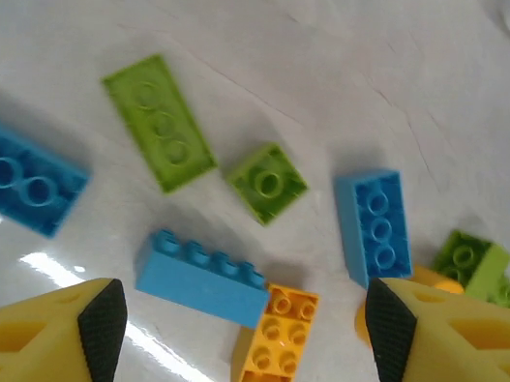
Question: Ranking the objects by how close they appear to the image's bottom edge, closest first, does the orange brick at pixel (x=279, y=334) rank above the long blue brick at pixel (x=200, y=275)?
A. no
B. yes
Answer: B

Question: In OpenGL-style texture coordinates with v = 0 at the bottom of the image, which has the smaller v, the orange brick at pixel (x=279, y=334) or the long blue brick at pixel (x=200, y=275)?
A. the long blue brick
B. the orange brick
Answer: B

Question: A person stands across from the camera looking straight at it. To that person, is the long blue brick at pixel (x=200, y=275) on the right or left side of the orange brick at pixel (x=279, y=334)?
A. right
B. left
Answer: A

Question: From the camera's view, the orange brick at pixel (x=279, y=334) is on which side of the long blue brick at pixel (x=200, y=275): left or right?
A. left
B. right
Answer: B

